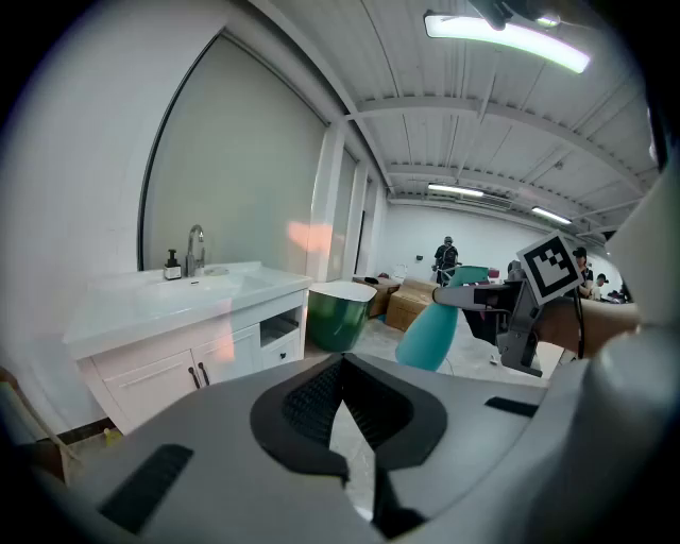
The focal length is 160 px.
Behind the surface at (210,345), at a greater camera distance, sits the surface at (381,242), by 486 cm.
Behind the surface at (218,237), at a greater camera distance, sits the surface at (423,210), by 397 cm.
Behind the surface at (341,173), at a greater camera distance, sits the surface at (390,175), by 132 cm.
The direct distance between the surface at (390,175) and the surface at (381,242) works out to 217 cm.
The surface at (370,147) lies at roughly 259 cm from the camera.
